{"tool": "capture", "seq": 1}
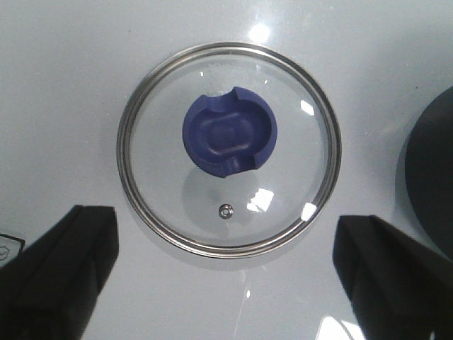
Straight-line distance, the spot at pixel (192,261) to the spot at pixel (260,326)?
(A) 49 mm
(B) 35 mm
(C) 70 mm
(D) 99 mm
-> (C) 70 mm
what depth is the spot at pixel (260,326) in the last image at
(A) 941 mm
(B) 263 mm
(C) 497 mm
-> (B) 263 mm
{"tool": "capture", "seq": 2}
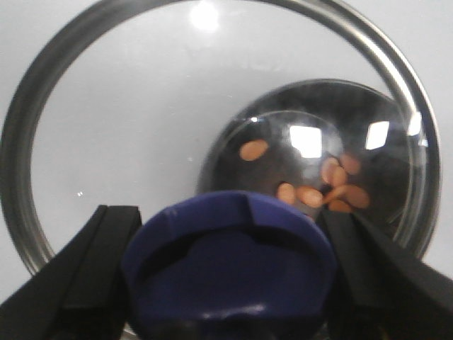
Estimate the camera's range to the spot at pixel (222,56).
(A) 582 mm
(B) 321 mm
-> (B) 321 mm
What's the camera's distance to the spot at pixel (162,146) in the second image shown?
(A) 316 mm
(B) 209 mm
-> (A) 316 mm
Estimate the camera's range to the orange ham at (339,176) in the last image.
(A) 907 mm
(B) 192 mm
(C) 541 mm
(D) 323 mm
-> (D) 323 mm
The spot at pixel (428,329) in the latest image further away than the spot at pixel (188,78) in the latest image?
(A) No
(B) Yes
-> (A) No
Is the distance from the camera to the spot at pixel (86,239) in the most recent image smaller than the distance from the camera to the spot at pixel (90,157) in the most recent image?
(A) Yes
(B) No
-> (A) Yes
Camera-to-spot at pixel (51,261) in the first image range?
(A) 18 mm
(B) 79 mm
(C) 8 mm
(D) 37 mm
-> (B) 79 mm
